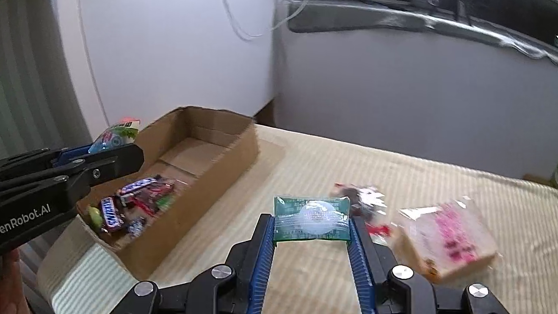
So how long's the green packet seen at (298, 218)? approximately 3.2 centimeters
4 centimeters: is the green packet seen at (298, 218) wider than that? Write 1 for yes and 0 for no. 0
